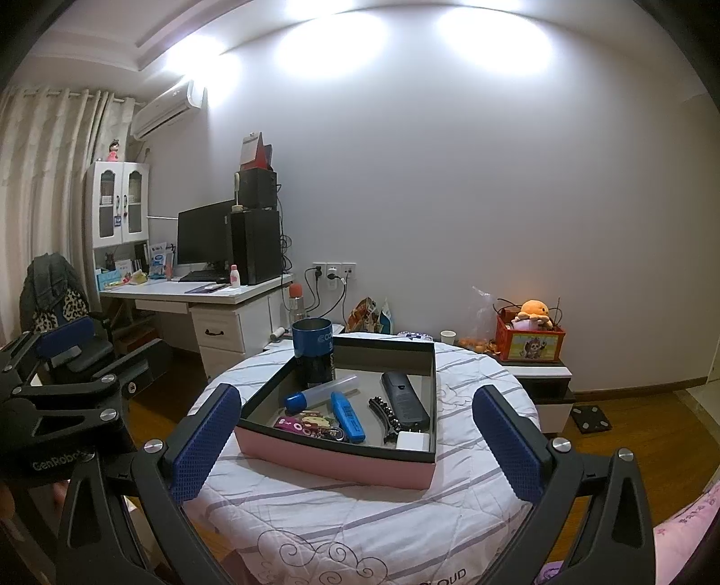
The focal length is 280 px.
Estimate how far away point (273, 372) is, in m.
0.482
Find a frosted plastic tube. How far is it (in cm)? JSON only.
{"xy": [316, 394], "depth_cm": 38.6}
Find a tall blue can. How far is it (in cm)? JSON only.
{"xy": [311, 334], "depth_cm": 39.4}
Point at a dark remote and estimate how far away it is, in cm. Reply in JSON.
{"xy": [406, 405], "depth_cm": 36.7}
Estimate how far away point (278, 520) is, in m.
0.194
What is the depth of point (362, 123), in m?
1.183
